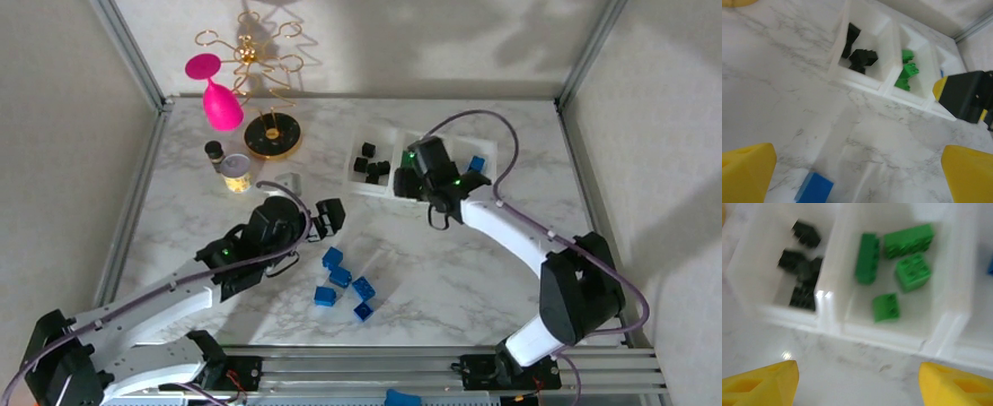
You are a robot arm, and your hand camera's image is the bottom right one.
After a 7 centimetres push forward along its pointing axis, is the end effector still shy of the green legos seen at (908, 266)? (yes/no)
yes

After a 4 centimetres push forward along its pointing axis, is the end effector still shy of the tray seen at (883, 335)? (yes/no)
yes

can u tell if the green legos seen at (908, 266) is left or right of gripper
right

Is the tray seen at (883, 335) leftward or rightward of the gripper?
right

